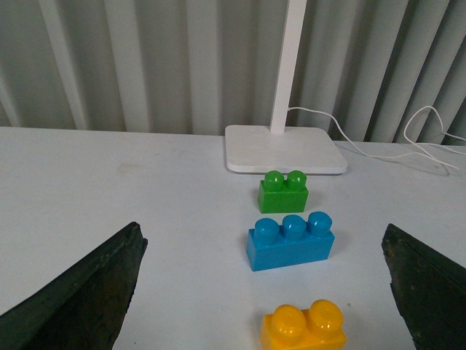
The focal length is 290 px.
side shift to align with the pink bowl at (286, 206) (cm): no pink bowl visible
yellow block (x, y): (305, 327)
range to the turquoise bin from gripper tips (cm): not in frame
